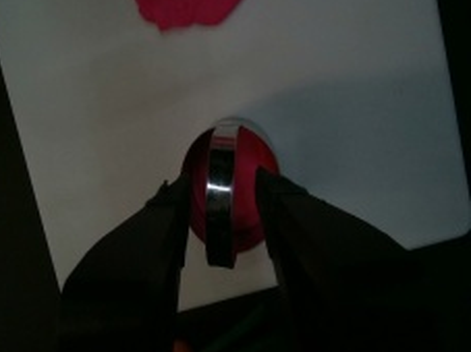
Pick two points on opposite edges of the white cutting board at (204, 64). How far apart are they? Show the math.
Actual size ≈ 27.1 cm
Edge pixels: (7, 84), (441, 42)
Size in the image = √((441 - 7)² + (84 - 42)²) = 436 px
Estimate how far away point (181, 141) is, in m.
0.207
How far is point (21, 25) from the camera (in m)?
0.218
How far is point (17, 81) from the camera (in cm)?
22.3
